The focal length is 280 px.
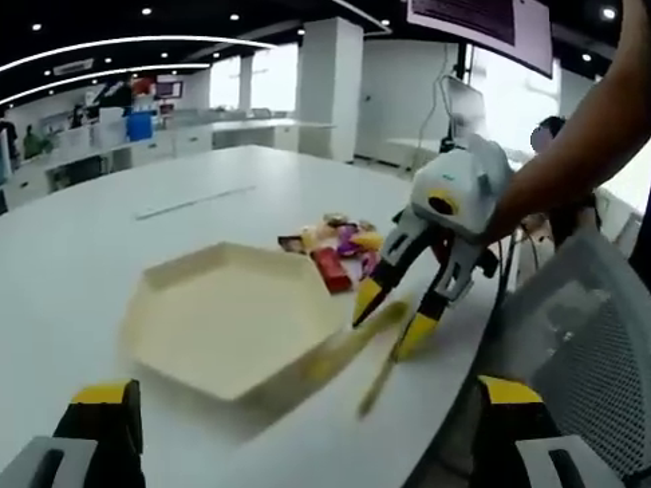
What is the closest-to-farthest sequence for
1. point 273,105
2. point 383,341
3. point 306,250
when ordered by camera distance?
1. point 383,341
2. point 306,250
3. point 273,105

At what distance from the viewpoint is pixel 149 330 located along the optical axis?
22.4cm

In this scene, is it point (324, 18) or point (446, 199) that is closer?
point (446, 199)

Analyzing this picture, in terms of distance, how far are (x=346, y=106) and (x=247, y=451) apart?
469.4 centimetres

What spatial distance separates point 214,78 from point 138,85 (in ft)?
5.844

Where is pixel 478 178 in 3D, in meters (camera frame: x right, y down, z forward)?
(0.119, -0.051, 0.192)

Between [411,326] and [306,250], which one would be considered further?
[306,250]

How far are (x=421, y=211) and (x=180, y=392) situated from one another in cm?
26.3

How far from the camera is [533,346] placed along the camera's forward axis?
0.211m

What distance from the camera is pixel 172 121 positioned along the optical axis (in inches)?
131.14

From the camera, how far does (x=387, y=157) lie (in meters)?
4.811

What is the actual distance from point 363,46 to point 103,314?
5643 mm

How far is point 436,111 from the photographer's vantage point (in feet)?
13.108

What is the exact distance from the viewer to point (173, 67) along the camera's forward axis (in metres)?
5.023

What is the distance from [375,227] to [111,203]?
626 mm

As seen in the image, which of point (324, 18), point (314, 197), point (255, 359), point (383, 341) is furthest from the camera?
point (324, 18)

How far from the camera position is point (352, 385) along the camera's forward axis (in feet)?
0.693

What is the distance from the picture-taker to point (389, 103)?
4.457 metres

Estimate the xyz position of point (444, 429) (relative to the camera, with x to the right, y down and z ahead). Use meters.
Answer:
(0.102, 0.150, 0.183)

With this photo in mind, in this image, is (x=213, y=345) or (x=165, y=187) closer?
(x=213, y=345)

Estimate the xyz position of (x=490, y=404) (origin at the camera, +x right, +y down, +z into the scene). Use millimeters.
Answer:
(58, 53, 73)

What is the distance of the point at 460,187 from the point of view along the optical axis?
19.8 cm

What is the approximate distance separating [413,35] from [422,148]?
11.103ft
